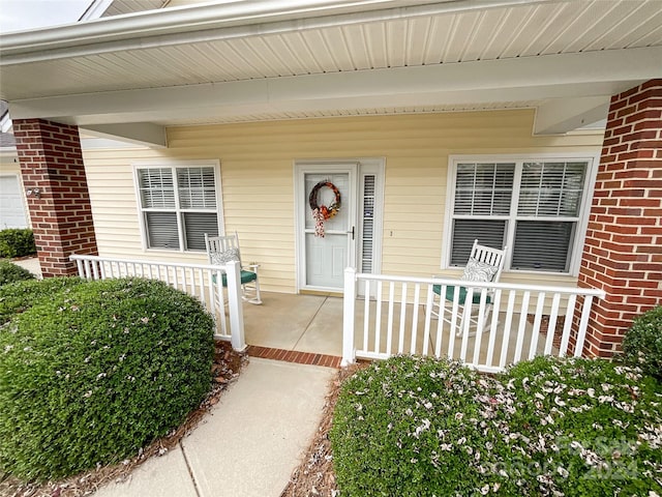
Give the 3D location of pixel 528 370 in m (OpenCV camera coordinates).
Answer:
(1.26, 0.78, 1.83)

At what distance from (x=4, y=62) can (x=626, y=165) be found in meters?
4.52

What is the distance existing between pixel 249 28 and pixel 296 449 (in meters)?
2.66

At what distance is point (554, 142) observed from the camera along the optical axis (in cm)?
352

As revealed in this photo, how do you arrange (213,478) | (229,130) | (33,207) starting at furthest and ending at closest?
1. (229,130)
2. (33,207)
3. (213,478)

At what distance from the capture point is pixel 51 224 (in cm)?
316

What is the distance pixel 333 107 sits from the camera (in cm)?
253

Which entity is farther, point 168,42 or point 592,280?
point 592,280

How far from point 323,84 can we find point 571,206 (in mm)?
3518

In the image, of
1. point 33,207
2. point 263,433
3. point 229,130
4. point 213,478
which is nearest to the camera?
point 213,478

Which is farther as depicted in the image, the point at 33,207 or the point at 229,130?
the point at 229,130

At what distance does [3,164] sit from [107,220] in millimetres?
5040

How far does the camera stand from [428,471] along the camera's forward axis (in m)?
1.27

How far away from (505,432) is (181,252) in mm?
5191

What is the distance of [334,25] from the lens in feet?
5.23

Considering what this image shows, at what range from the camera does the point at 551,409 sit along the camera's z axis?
1508 millimetres

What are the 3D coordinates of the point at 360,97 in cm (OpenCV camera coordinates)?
(24, -120, 227)

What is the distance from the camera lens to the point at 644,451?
1.25 m

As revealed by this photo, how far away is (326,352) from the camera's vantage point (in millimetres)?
2982

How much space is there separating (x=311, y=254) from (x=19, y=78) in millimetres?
3539

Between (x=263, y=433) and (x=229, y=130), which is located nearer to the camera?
(x=263, y=433)

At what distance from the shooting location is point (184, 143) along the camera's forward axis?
466 centimetres

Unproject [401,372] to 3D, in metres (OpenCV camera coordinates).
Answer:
(0.46, 0.81, 1.87)
